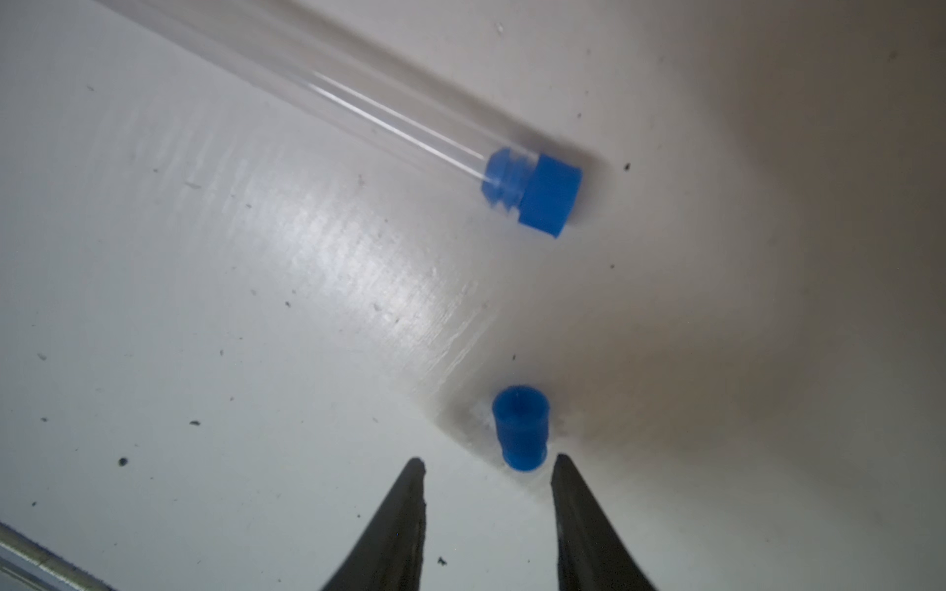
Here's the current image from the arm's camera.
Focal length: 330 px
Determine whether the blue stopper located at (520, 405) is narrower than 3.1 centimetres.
Yes.
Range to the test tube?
The depth at the test tube is 7.9 centimetres.
